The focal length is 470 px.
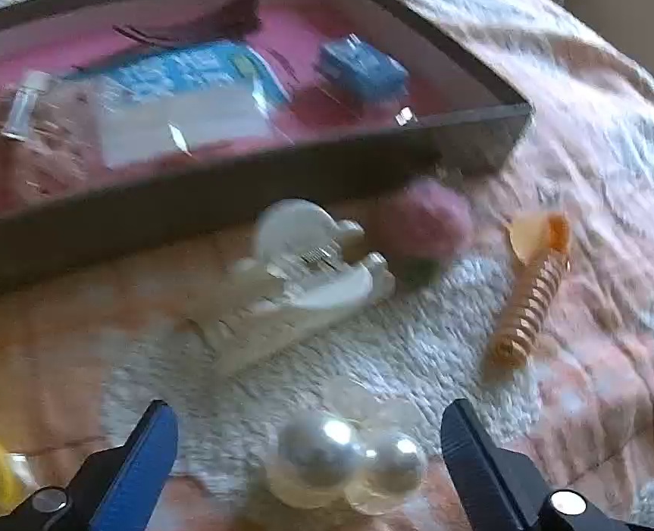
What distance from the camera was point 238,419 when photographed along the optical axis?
0.465 feet

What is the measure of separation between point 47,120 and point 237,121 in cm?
8.5

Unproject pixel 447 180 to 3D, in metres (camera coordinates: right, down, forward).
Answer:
(0.052, -0.037, 0.197)

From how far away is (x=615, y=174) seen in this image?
0.893 ft

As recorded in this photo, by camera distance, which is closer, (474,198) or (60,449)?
(60,449)

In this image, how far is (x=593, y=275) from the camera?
0.211m

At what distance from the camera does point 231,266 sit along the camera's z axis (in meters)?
0.173

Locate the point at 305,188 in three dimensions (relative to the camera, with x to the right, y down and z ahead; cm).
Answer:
(-0.8, -3.0, 18.0)

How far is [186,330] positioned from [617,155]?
312 millimetres

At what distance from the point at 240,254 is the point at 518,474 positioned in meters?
0.127

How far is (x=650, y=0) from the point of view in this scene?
1167mm

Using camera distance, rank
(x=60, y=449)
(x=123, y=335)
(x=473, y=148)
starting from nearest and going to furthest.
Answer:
(x=60, y=449) → (x=123, y=335) → (x=473, y=148)

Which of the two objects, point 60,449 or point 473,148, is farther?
point 473,148

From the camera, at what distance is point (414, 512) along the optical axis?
133mm

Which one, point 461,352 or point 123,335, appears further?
point 461,352

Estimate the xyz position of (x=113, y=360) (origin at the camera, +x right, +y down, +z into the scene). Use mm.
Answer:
(-71, 31, 141)

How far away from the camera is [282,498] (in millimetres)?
123

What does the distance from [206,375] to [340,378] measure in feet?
0.151

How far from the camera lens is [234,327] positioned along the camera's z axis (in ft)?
0.449

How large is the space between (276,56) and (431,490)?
0.247 m

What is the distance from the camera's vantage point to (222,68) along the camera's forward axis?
0.247 meters

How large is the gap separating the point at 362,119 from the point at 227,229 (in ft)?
0.335

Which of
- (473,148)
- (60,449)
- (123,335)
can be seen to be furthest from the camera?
(473,148)
